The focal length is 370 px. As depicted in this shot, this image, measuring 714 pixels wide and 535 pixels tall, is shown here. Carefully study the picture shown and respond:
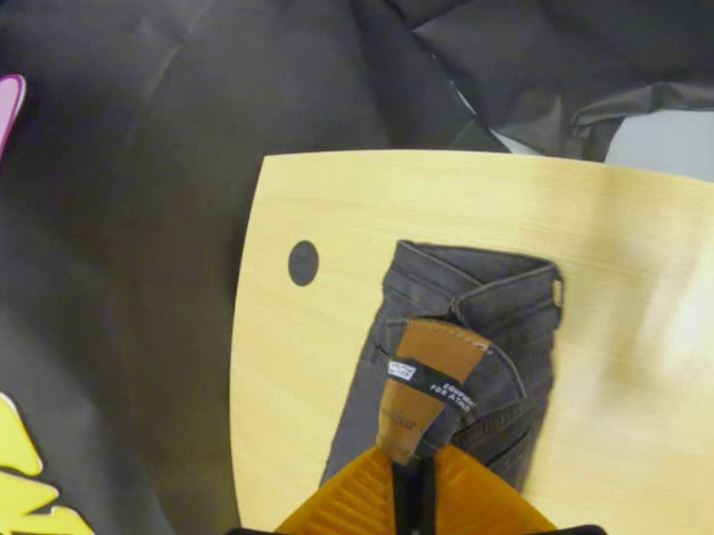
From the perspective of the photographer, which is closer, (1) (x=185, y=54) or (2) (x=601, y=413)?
(2) (x=601, y=413)

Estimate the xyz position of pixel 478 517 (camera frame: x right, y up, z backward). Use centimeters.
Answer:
(3.2, -8.1, -7.7)

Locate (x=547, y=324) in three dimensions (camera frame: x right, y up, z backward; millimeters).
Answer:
(143, -49, -246)

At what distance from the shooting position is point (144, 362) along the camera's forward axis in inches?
18.41

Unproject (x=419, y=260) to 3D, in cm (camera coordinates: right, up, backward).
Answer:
(5.7, 0.8, -33.3)

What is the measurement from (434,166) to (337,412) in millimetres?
324

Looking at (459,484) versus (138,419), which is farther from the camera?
(138,419)

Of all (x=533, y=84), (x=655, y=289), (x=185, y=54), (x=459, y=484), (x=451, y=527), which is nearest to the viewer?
(x=451, y=527)

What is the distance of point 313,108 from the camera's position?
1.844ft

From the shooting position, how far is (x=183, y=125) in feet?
1.479

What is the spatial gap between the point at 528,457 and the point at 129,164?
59.2cm

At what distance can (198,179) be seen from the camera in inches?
19.32

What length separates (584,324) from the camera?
0.763 feet

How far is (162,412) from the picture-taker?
49.5cm

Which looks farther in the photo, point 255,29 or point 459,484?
point 255,29

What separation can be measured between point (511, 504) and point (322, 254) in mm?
372

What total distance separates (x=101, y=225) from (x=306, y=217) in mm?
289

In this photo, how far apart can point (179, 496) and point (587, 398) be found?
0.711 m

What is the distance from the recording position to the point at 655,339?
0.193 m

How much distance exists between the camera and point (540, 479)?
233 mm

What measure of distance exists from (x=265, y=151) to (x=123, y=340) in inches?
15.27

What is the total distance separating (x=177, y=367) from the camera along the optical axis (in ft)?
1.682

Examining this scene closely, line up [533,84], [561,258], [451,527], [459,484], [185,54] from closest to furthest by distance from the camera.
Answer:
[451,527], [459,484], [561,258], [185,54], [533,84]
